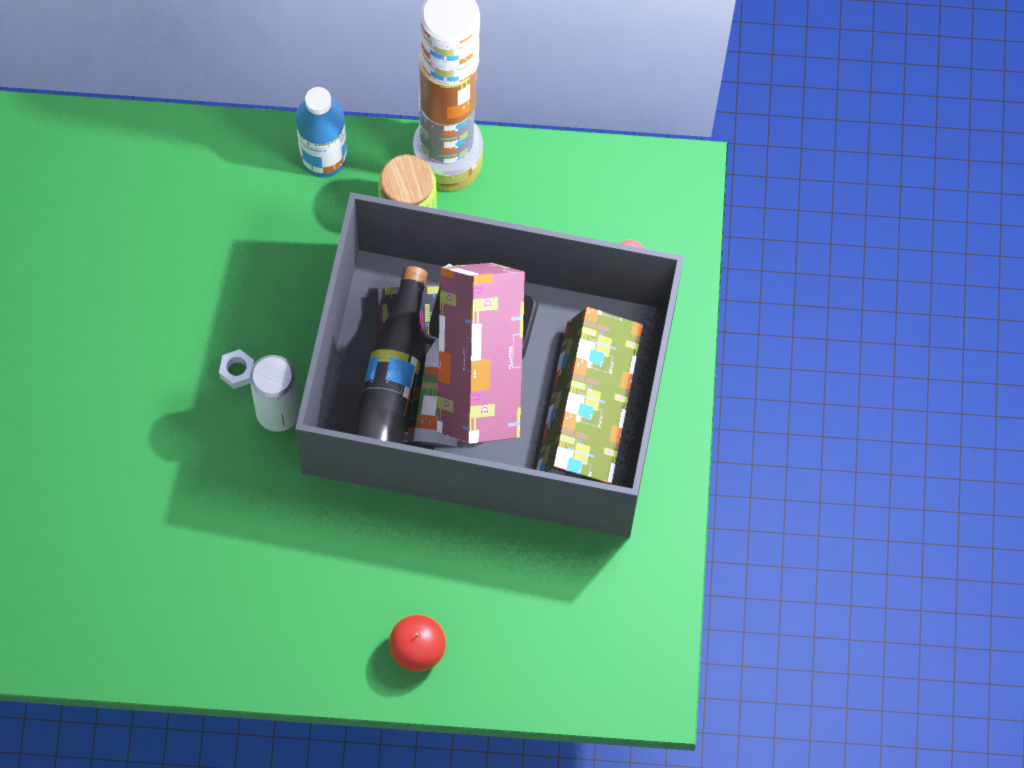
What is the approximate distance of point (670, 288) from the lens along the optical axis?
13.163ft

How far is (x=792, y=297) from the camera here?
4781mm

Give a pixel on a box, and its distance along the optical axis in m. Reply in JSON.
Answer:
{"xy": [590, 396], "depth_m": 3.953}

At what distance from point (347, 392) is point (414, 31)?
0.744 meters

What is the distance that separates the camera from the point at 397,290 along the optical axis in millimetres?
4049

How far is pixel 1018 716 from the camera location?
4.585m

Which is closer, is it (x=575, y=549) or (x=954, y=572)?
(x=575, y=549)

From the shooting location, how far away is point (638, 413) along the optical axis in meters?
4.035

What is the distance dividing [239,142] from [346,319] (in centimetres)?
27.1

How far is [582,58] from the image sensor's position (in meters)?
4.635

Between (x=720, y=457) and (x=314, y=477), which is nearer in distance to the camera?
(x=314, y=477)

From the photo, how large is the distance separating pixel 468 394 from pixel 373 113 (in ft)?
3.695

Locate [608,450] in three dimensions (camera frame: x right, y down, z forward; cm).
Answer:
(11.4, 7.8, 394.3)

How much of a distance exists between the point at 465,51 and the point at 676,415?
1.829ft

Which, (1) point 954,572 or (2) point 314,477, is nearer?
(2) point 314,477

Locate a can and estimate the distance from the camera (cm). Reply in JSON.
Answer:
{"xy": [449, 39], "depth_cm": 372.0}

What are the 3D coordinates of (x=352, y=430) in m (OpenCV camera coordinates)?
(-0.192, 0.056, 4.023)

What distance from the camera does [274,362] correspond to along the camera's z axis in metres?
3.911

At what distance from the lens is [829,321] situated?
15.649 feet
